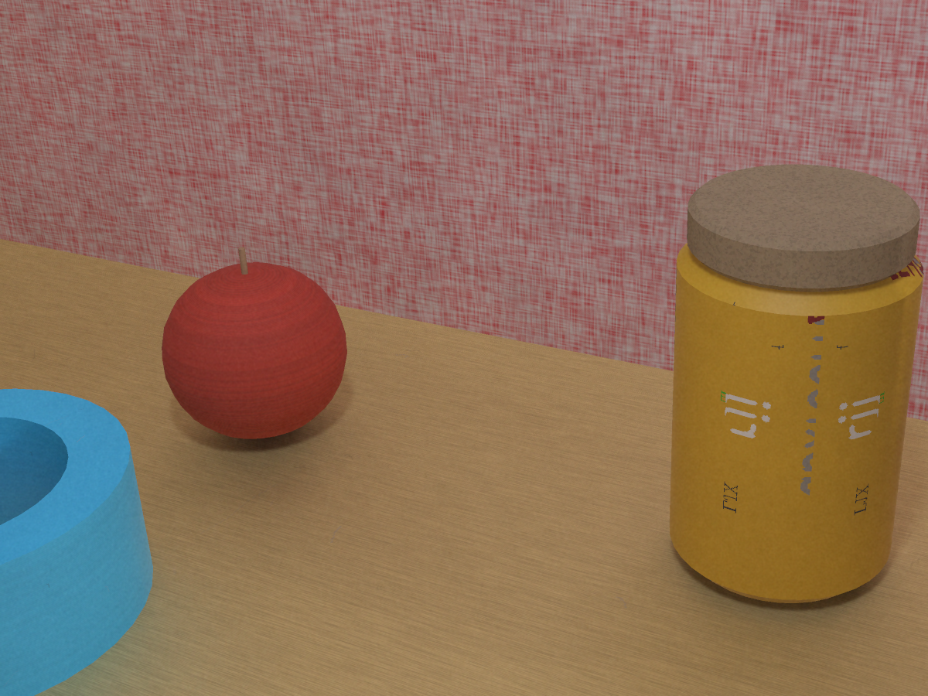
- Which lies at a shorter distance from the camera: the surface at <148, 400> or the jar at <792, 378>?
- The jar at <792, 378>
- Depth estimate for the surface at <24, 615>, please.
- 387 mm
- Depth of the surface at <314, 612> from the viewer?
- 427 mm
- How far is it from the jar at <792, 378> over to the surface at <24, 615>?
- 231 mm
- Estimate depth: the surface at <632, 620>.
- 416 mm
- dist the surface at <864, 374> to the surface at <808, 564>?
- 65 mm
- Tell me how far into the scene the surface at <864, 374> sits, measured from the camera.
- 378 mm
